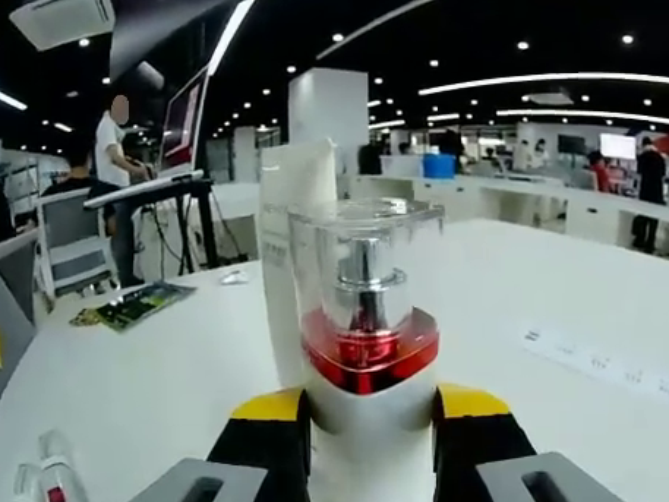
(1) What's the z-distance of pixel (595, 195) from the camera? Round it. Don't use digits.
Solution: One hundred eighty-four centimetres
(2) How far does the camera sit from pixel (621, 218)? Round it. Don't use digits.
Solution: One hundred thirty-five centimetres
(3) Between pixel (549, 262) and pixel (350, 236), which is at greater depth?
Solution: Pixel (549, 262)
